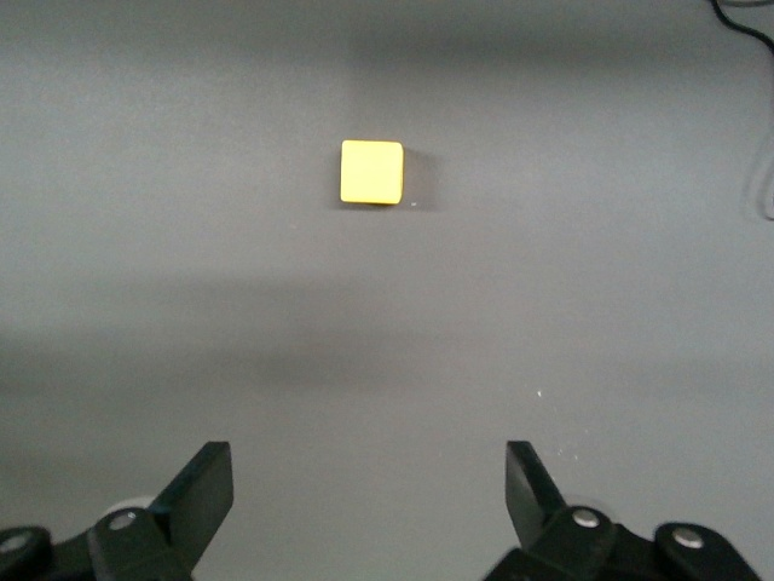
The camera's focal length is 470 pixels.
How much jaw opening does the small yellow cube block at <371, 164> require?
around 5.0cm

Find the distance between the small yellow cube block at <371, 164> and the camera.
around 38.9cm

